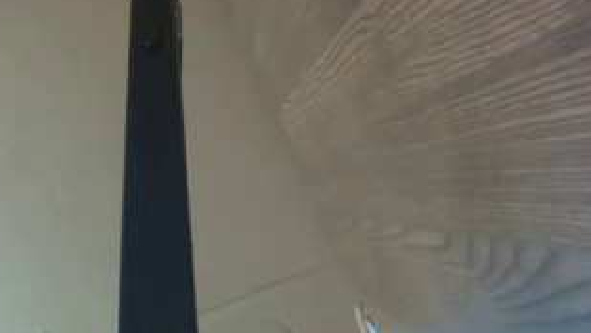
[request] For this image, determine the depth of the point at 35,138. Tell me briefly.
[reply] It's roughly 869mm from the lens.
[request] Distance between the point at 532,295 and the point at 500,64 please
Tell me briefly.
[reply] Roughly 140mm in a straight line.
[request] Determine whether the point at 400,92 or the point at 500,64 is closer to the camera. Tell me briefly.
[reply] It looks like the point at 500,64 is nearer.
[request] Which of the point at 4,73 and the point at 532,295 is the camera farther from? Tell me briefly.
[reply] The point at 4,73 is the farther one.
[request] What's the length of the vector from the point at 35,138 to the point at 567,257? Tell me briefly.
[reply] Looks like 757mm.
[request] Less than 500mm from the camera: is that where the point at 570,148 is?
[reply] yes
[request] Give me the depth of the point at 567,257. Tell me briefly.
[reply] About 314mm.
